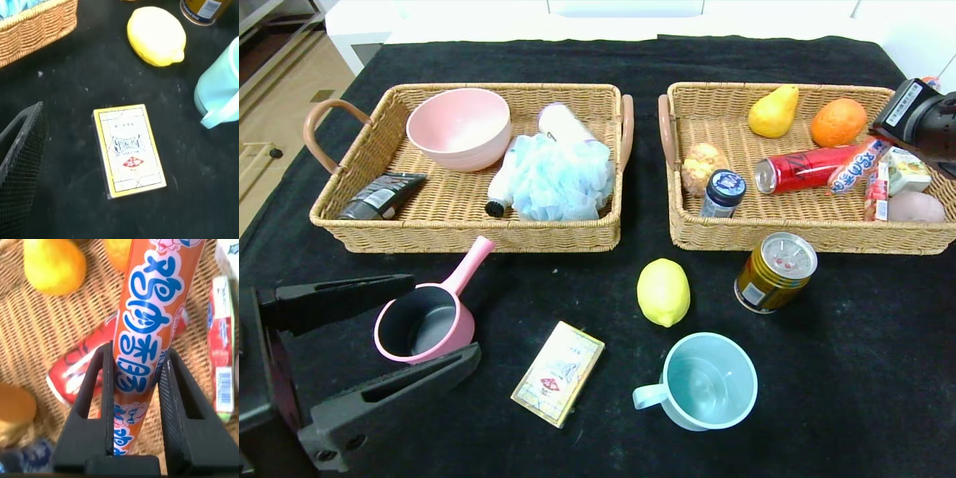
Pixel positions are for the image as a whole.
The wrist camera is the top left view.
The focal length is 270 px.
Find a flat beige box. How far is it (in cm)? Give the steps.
Pixel: (129, 148)
Opposite edges: (122, 107), (137, 193)
Span in pixels = sqrt((137 - 122)**2 + (193 - 107)**2) = 87 px
Real span ~ 9.6 cm
Distance = focal length * real span / span in pixels = 270 * 9.6 / 87 = 29.8 cm
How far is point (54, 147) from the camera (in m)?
0.29
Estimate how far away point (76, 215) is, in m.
0.27
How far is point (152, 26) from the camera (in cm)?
33.0
